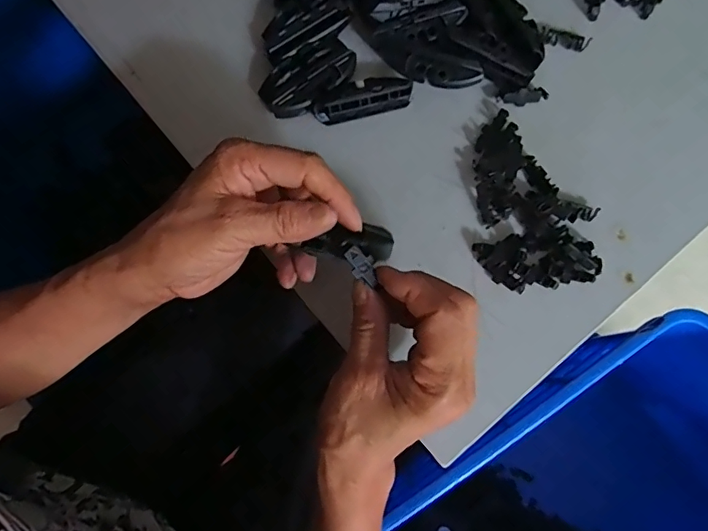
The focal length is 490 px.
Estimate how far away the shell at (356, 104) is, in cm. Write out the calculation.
Opposite edges: (311, 110), (413, 86)
Physical size ≈ 7.5 cm
Apparent size = √((413 - 311)² + (110 - 86)²) = 105 px
Distance = focal length · physical size / apparent size = 490 · 7.5 / 105 = 35.0 cm
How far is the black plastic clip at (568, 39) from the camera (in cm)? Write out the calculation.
Opposite edges: (537, 27), (590, 42)
Physical size ≈ 4.0 cm
Apparent size = √((590 - 537)² + (42 - 27)²) = 55 px
Distance = focal length · physical size / apparent size = 490 · 4.0 / 55 = 35.6 cm
